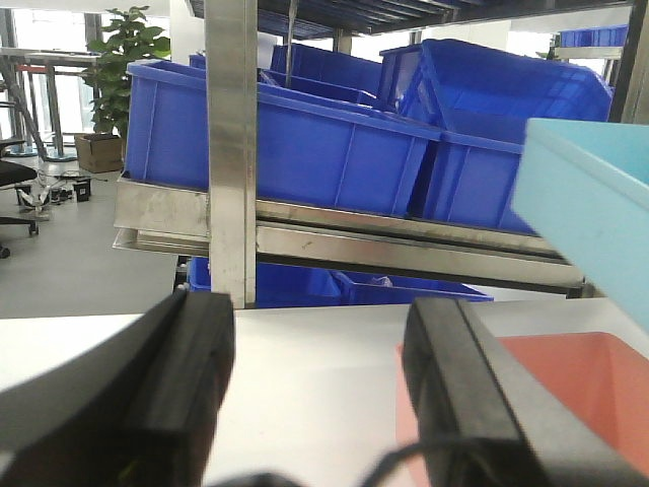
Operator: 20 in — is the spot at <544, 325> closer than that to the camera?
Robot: No
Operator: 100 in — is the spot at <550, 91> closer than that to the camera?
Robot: Yes
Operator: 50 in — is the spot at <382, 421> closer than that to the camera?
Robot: Yes
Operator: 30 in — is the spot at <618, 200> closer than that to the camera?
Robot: Yes
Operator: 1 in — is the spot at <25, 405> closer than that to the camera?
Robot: No
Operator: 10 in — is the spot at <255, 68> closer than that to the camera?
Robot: No
